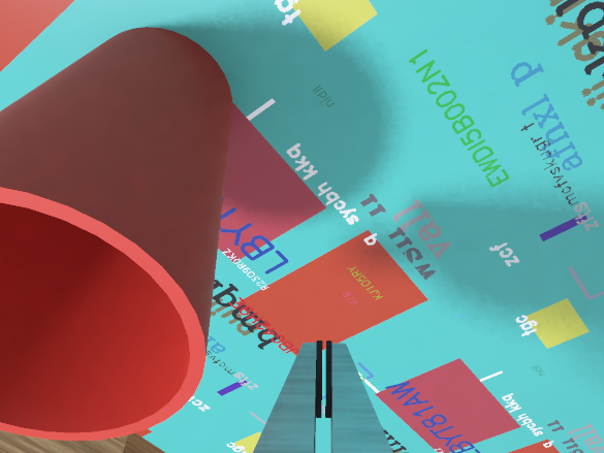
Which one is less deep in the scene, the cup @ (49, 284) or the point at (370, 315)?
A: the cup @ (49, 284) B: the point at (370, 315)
A

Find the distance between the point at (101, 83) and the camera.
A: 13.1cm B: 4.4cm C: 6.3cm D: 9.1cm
A

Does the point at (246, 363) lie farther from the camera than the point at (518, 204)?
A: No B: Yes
B

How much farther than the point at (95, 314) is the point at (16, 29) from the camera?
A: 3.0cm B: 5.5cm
A

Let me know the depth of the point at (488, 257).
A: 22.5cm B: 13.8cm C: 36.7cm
A

